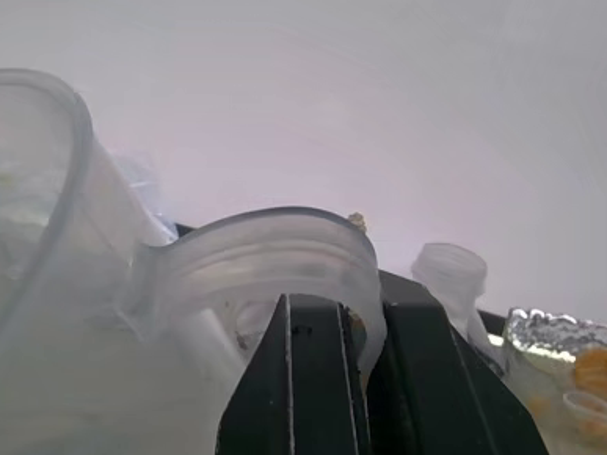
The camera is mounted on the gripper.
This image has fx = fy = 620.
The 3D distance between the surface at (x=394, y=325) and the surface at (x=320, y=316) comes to 1 centimetre.
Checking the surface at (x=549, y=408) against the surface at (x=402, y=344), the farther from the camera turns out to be the surface at (x=549, y=408).
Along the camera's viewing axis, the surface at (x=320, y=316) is 8 centimetres out.
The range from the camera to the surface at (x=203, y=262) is 9 centimetres.
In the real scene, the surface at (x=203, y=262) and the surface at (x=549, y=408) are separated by 55 centimetres, point to point.
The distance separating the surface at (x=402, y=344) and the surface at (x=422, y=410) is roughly 1 centimetre.
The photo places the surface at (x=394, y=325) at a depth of 8 centimetres.
